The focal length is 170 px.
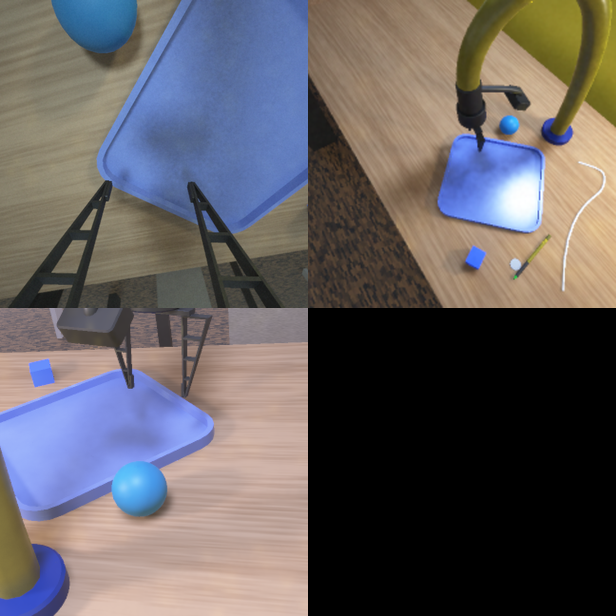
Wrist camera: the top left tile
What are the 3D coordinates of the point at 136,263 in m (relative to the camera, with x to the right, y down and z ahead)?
(-0.035, 0.210, 0.315)

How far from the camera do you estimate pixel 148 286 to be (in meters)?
1.951

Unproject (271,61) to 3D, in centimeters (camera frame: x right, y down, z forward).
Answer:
(11.1, -8.7, 16.0)

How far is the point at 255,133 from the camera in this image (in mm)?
195

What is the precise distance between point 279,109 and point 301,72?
0.036 metres

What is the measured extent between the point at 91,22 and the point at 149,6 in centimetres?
6.8

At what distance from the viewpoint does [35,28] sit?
14.1 cm

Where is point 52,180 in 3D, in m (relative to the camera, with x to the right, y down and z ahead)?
(-0.135, 0.036, 0.216)

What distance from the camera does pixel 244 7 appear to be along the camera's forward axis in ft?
0.459

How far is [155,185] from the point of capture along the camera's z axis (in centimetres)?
22.4

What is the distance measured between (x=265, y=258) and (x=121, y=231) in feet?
7.079

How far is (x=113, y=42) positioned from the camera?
0.375ft

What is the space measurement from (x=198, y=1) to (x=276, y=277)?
109.08 inches

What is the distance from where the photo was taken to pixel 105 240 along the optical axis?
28.0cm

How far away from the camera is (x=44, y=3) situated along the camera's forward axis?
0.133m

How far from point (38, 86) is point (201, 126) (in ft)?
0.574

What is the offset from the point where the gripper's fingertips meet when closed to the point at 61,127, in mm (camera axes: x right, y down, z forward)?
(-100, -56, 40)

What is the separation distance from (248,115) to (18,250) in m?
0.414

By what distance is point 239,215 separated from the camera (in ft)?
0.850
